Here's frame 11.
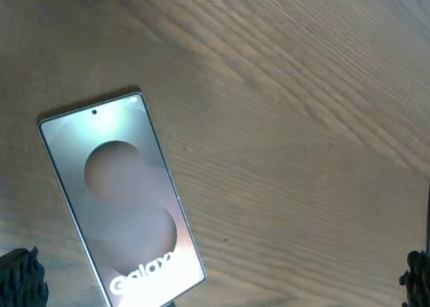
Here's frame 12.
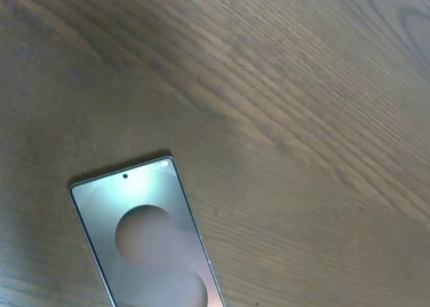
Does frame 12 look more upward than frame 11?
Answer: yes
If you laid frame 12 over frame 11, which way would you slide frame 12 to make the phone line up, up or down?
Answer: up
